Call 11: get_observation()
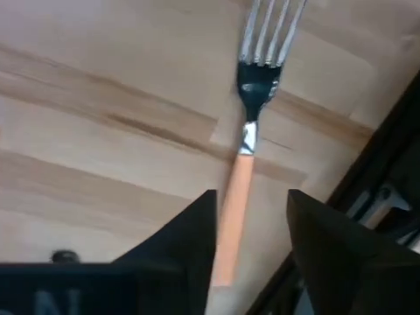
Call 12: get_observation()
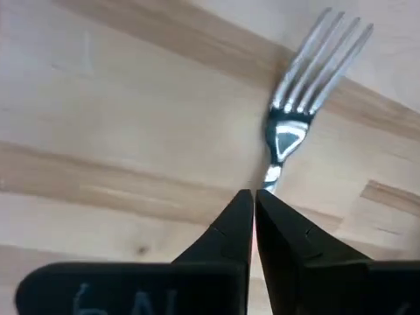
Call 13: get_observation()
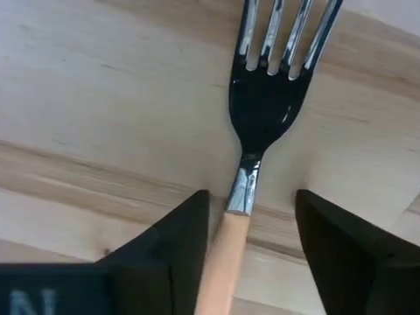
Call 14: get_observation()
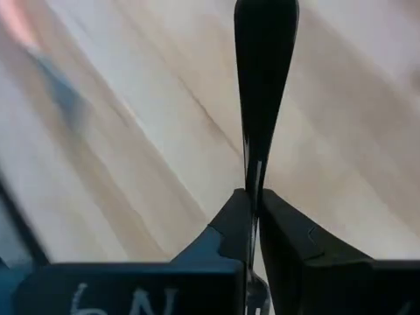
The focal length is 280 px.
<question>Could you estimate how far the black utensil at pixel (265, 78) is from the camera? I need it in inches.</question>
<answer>I'd estimate 3.4 inches.</answer>
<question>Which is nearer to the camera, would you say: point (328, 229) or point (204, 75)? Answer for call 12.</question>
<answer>Point (204, 75) is the nearer one.</answer>
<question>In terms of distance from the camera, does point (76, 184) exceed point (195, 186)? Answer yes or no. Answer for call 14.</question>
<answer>yes</answer>
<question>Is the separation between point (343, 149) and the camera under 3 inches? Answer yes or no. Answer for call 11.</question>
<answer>no</answer>
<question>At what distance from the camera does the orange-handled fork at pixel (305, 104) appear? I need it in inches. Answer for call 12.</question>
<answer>5.2 inches or so.</answer>
